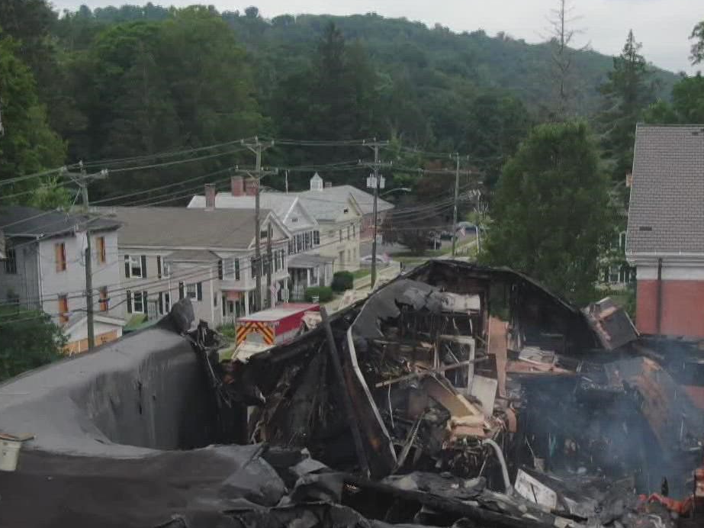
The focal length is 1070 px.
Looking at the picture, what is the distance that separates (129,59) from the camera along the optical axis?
7618 centimetres

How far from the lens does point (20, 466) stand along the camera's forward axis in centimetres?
1058

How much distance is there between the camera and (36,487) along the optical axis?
33.0ft

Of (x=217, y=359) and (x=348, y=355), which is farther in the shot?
(x=217, y=359)

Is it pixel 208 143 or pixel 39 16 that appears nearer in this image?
pixel 39 16

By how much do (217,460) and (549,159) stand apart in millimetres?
25261

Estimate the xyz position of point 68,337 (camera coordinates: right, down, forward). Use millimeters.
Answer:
(-9763, 2553, 37225)

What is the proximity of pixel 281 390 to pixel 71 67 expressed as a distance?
204ft

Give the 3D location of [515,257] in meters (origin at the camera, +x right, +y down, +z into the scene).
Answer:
(5.27, -0.20, 34.26)

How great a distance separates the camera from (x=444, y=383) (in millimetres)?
16151

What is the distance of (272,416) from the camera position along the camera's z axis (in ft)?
53.1

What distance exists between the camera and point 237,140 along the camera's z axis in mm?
74839

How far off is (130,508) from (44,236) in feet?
101

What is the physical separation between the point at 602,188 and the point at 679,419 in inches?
613

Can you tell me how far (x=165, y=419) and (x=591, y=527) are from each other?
882 cm

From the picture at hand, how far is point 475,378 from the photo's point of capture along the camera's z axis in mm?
17269

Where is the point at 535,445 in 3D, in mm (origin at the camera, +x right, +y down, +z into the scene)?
(3140, 3118, 18130)

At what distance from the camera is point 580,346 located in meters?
20.5

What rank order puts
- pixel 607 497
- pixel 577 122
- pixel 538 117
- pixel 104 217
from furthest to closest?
pixel 538 117
pixel 104 217
pixel 577 122
pixel 607 497

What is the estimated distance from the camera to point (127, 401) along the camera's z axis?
51.8 feet

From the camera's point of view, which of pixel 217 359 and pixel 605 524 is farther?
pixel 217 359

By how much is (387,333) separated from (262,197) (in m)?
44.3

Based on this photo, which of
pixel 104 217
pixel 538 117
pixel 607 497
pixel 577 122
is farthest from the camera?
pixel 538 117
